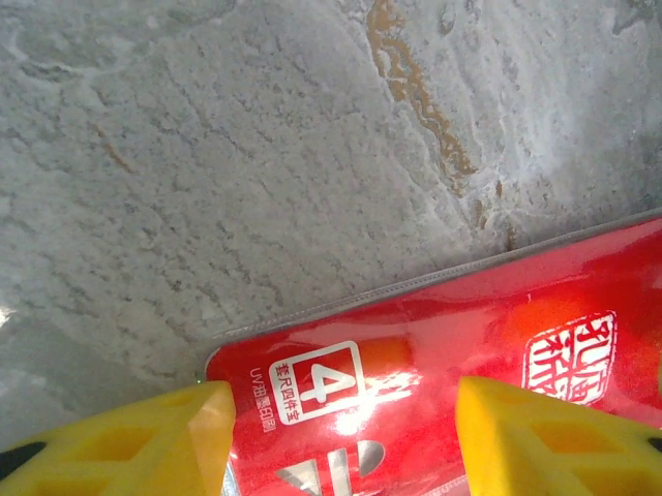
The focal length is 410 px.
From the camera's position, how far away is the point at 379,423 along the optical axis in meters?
0.104

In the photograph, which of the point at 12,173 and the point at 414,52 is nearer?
the point at 12,173

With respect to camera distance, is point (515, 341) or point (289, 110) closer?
point (289, 110)

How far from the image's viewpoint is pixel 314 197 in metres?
0.096

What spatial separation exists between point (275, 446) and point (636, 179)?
0.474ft

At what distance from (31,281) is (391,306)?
7.7cm

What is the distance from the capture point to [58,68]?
0.073 meters

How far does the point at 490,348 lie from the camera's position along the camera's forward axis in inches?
4.35

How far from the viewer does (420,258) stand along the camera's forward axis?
4.36 inches

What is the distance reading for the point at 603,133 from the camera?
0.128 metres

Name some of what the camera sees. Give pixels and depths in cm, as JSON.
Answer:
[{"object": "flat red packet", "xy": [445, 341], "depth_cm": 10.6}]

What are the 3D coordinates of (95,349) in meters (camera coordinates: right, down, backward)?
(-0.050, 0.021, -0.084)

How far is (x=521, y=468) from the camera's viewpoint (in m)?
0.061

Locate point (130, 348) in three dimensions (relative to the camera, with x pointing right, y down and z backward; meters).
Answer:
(-0.044, 0.022, -0.087)

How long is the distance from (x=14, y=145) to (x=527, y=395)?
10.7 cm

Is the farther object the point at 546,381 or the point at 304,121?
the point at 546,381

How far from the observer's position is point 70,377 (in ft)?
0.273

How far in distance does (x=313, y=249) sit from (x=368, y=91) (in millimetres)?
40
